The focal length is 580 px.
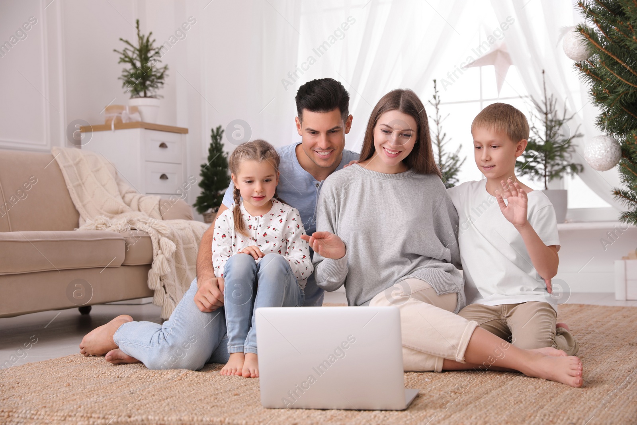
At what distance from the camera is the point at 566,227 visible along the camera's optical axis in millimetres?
3084

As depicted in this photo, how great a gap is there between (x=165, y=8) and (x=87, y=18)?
666 mm

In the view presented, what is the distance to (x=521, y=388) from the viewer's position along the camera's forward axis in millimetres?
1170

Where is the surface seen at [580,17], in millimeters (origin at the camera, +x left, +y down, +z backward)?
(-1452, -1082, -3193)

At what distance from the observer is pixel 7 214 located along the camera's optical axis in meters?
2.53

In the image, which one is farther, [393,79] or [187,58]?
[187,58]

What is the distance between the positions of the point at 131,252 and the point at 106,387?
1.17 metres

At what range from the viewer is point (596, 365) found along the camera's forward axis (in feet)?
4.59

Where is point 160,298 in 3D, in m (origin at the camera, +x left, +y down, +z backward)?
(0.69, 0.38, -2.50)

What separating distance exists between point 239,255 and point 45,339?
1.20 m

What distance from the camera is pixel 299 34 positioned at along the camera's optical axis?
12.8 ft

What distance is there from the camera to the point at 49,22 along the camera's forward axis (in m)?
3.65

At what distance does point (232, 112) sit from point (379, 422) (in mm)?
3560

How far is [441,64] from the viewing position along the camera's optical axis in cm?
356

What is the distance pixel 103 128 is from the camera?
148 inches

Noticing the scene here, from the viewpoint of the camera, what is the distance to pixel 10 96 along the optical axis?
134 inches

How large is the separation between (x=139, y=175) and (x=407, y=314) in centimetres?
272

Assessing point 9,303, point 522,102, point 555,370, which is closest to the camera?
point 555,370

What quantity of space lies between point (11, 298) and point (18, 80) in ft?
6.52

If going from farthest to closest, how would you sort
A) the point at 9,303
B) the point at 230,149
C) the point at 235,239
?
1. the point at 230,149
2. the point at 9,303
3. the point at 235,239

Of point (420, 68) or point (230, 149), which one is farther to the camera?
point (230, 149)

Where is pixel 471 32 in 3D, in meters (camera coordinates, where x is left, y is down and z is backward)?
(-0.91, -1.08, -3.45)

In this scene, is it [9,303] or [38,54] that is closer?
[9,303]
